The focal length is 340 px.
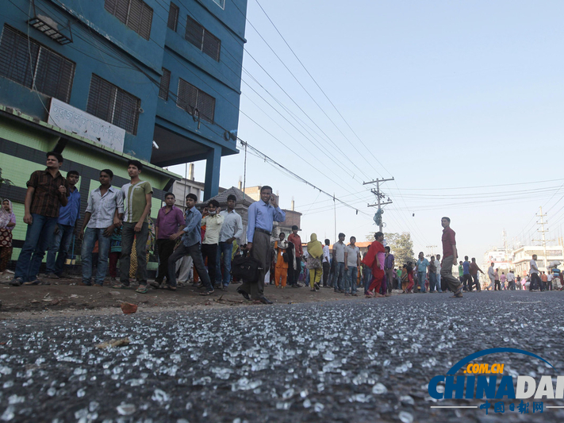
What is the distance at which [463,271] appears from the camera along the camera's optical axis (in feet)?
48.6

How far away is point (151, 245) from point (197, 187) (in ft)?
60.6

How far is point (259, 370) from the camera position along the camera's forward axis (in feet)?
4.15

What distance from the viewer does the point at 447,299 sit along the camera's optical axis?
6.91 m

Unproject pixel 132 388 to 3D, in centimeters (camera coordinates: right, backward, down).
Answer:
(-47, -108, 56)

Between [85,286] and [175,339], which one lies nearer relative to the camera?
[175,339]

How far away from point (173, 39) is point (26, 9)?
18.9 ft

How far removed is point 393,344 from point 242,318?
152cm

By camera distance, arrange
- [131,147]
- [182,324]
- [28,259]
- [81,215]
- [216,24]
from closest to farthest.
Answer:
[182,324], [28,259], [81,215], [131,147], [216,24]

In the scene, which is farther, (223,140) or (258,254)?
(223,140)

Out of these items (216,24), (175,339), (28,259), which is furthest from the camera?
(216,24)

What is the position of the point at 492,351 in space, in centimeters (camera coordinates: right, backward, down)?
(91, -144, 61)

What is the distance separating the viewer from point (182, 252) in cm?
618

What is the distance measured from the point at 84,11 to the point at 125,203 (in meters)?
7.26

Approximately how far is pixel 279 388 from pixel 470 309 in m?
3.56

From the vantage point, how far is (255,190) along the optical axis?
164 ft

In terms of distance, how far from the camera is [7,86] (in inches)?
311

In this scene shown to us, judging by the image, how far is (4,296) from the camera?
406cm

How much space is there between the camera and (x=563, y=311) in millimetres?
3570

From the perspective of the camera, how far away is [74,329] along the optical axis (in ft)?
7.49

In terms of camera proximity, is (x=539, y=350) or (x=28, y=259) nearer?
(x=539, y=350)

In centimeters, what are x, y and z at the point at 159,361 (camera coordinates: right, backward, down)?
(-50, -141, 62)

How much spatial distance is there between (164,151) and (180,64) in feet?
13.5
